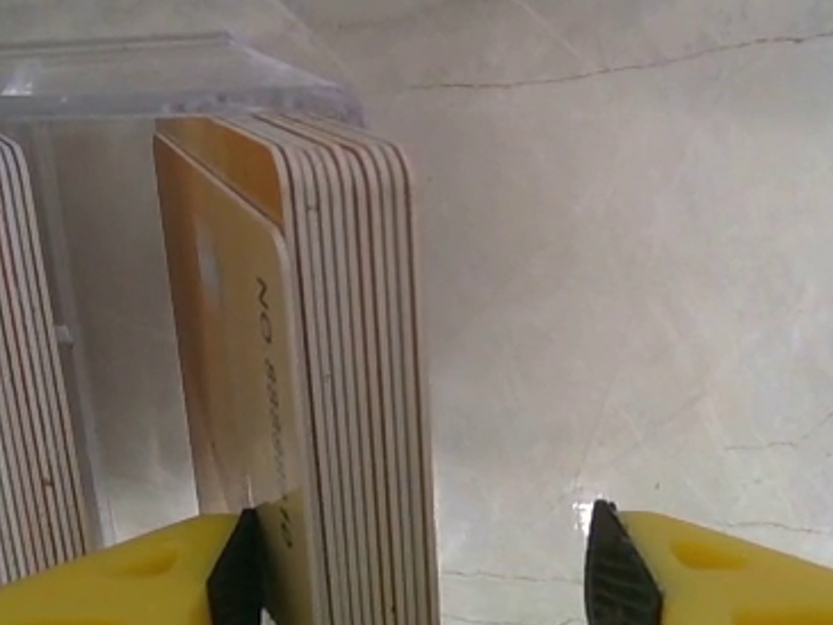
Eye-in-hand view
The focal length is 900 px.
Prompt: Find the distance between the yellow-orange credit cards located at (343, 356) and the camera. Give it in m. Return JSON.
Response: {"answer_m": 0.08}

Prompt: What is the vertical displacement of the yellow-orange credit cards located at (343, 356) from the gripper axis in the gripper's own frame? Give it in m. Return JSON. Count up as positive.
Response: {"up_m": 0.03}

